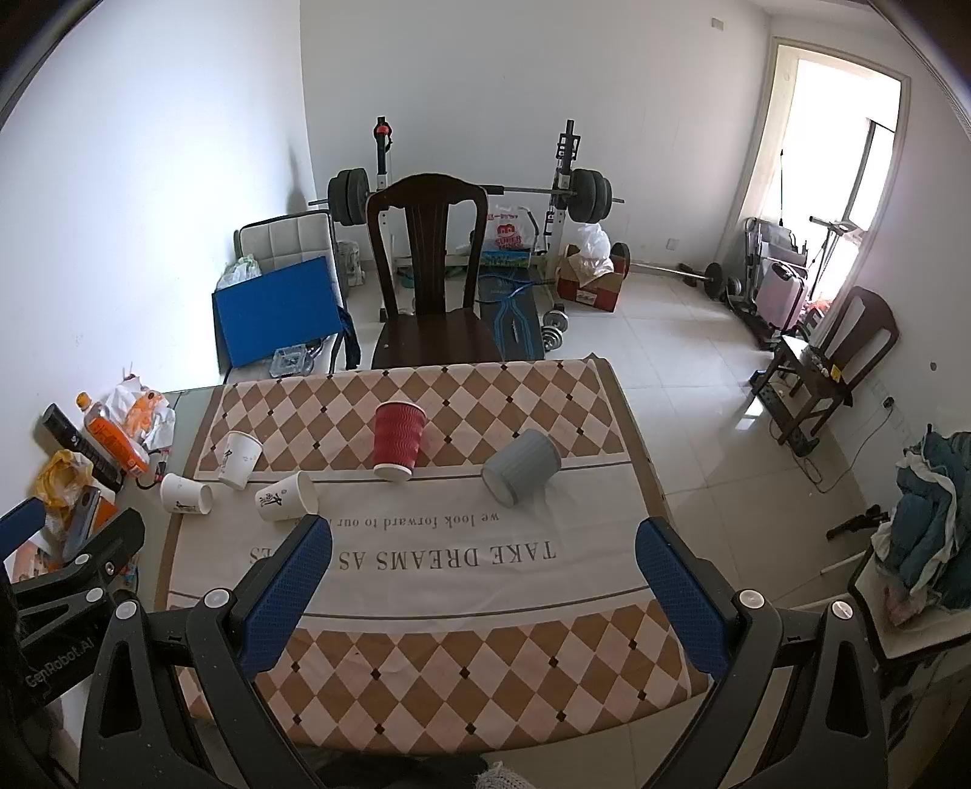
[request] If crop_x is updated from the grey cup at (521, 466)'s center x to the white cup at (287, 496)'s center x, does the crop move toward the left or right?
A: left
B: right
[reply] A
[request] Sweeping the white cup at (287, 496) closer to the grey cup at (521, 466): fingers go on which side of the white cup at (287, 496), left or right, in the camera view?
A: left
B: right
[reply] A
